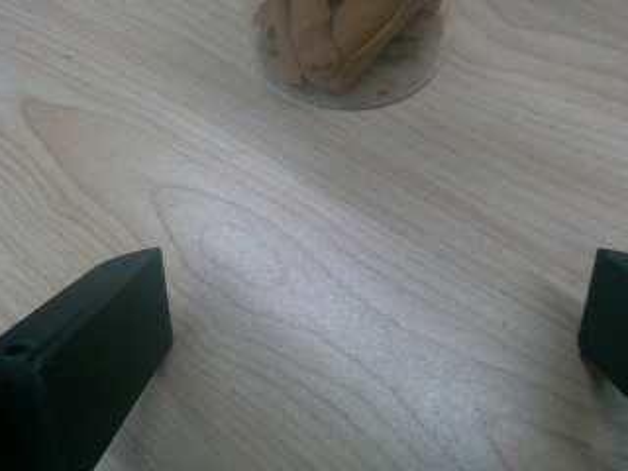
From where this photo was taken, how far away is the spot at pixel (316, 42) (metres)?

0.091 metres.

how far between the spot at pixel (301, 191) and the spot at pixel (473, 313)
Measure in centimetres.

4.3 centimetres.

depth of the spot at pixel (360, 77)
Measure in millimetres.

99 millimetres.

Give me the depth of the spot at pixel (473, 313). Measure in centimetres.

7.7 centimetres.

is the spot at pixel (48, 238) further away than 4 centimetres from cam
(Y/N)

Y.

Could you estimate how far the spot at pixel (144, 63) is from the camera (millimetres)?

114 millimetres.

